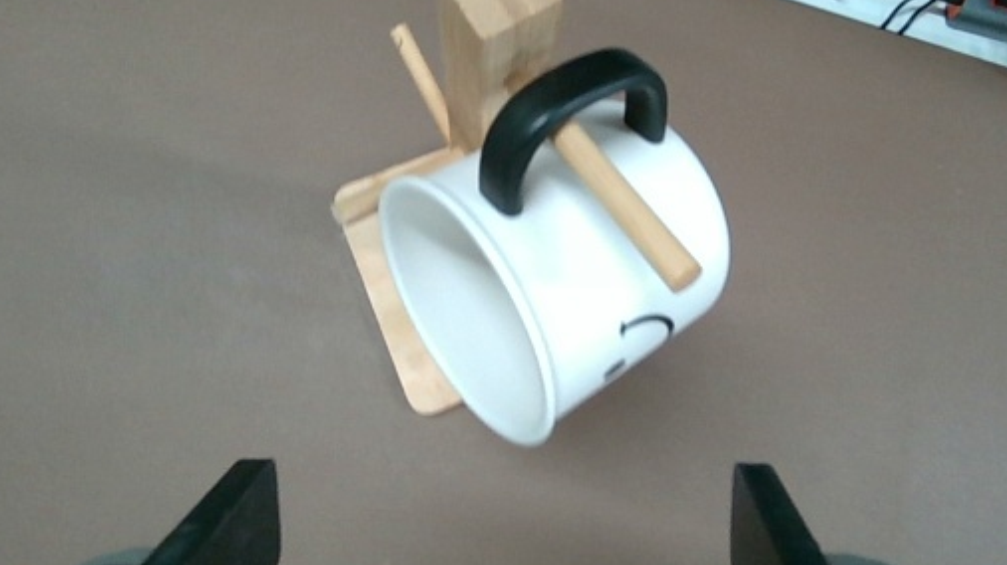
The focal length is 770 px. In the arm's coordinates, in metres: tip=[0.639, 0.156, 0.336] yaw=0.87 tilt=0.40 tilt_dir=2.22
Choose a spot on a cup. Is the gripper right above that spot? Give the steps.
Cup: at (532, 299)
Going straight down, the gripper lands at: (491, 473)
Error right in the image: about 0.009 m
Error up in the image: about 0.050 m
Image right, in the arm's axes = (cos(yaw), sin(yaw)) = (cos(0.87), sin(0.87)) = (0.645, 0.764)
Image up, in the arm's axes = (-sin(yaw), cos(yaw)) = (-0.764, 0.645)
Move = error right * image right + error up * image up = 0.009 * (0.645, 0.764) + 0.050 * (-0.764, 0.645) = (-0.032, 0.039) m
Goal = tip + move = (0.639, 0.156) + (-0.032, 0.039) = (0.607, 0.195) m
Length of the move = sqrt((-0.032)^2 + 0.039^2) = 0.050 m
Lined up (within 0.02 m)? 0.050 >= 0.02, so no
